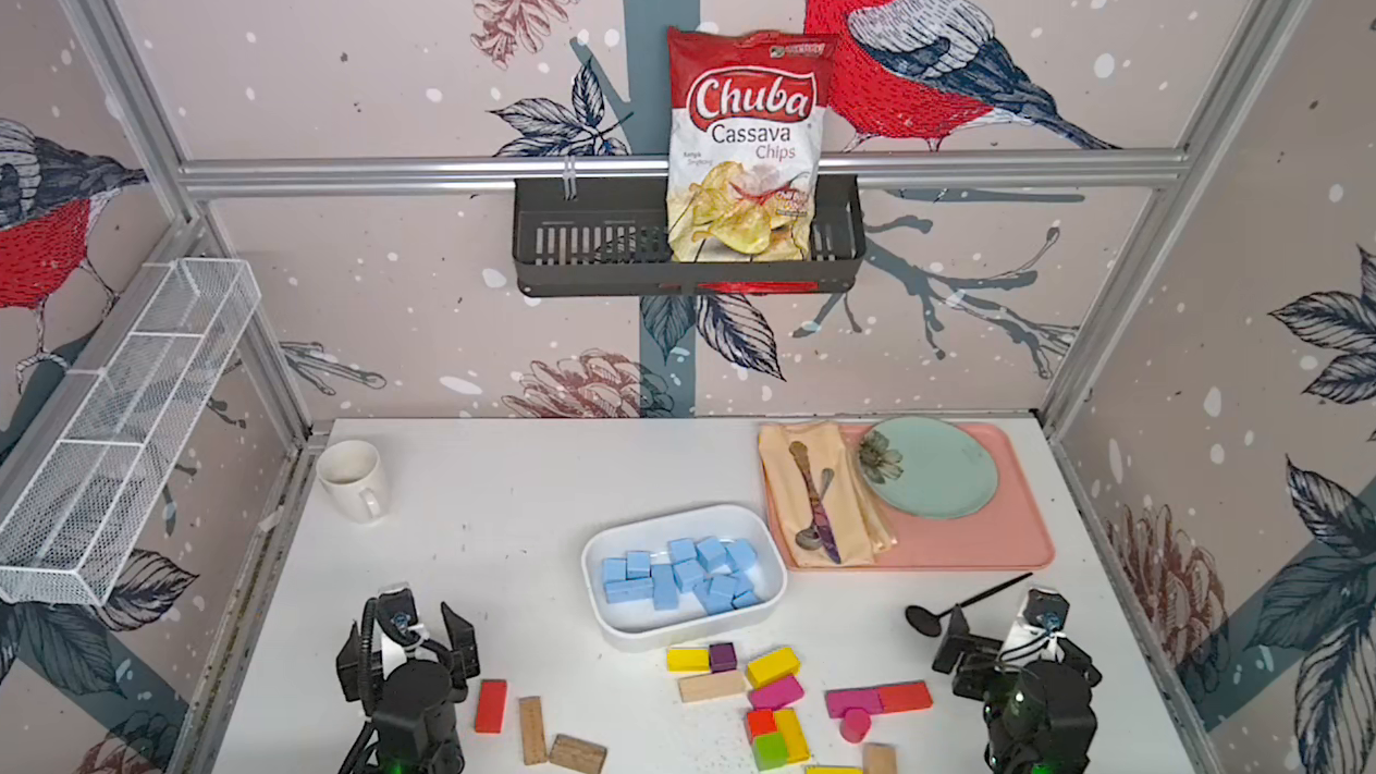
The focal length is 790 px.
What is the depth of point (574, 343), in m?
1.17
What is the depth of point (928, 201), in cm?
101.4
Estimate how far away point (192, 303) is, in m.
0.93
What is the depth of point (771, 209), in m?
0.87
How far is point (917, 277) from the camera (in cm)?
109.0
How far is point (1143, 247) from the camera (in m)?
1.01
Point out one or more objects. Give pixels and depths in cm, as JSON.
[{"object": "white ceramic mug", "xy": [347, 468], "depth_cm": 107.5}, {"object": "wooden block", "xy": [881, 760], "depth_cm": 86.8}, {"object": "green block", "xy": [771, 748], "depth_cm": 88.6}, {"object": "green ceramic plate", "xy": [930, 468], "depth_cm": 115.0}, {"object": "Chuba cassava chips bag", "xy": [744, 161], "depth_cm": 86.4}, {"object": "red block", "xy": [907, 696], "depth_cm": 92.2}]
